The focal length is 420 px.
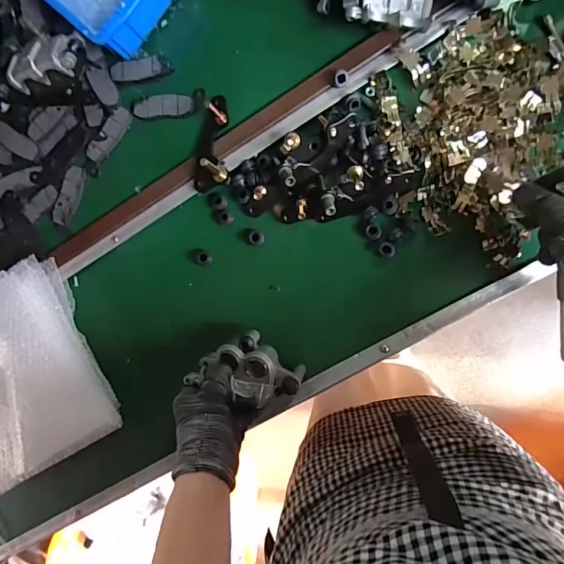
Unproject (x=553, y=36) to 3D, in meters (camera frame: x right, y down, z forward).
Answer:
(0.274, -0.248, 0.415)

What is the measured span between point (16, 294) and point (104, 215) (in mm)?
133

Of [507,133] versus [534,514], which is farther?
[507,133]

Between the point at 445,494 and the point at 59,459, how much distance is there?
1.416ft

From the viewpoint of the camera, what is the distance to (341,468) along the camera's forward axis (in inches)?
21.08

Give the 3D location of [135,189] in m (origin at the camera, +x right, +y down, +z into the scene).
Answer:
(-0.175, -0.111, 0.503)

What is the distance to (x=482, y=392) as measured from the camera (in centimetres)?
113.0

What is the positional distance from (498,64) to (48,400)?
597 mm

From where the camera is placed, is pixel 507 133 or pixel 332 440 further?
pixel 332 440

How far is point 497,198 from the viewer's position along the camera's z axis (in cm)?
42.4

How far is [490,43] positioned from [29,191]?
56.2 centimetres

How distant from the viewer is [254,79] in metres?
0.477

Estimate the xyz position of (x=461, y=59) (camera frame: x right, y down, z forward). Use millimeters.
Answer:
(187, -232, 430)

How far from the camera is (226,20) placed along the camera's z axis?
483mm

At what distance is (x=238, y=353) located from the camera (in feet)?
1.451

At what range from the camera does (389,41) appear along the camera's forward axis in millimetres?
440

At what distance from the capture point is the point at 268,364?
1.412 ft

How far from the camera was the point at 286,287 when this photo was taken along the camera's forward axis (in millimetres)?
478

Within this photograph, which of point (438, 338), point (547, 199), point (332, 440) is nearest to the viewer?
point (547, 199)

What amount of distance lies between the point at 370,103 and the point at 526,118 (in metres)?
0.158

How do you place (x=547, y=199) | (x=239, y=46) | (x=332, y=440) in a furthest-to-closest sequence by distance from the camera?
(x=332, y=440)
(x=239, y=46)
(x=547, y=199)

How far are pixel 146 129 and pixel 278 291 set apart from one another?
250 mm
